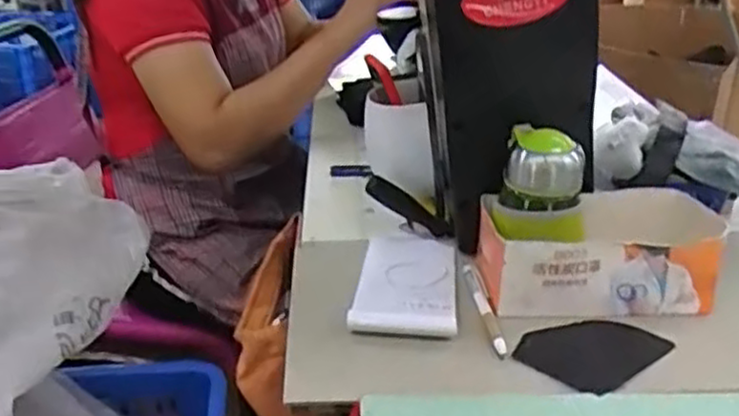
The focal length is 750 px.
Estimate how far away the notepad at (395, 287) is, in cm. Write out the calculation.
Edge pixels: (347, 311), (456, 310)
Actual size across the view ≈ 9.7 cm
Size in the image = √((456 − 347)² + (311 − 310)²) = 109 px
Depth = focal length × actual size ÷ size in the image = 750 × 9.7 ÷ 109 = 66.7 cm
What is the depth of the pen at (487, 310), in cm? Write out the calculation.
Edge pixels: (467, 262), (504, 358)
Actual size across the view ≈ 8.7 cm
Size in the image = √((504 − 467)² + (358 − 262)²) = 103 px
Depth = focal length × actual size ÷ size in the image = 750 × 8.7 ÷ 103 = 63.3 cm
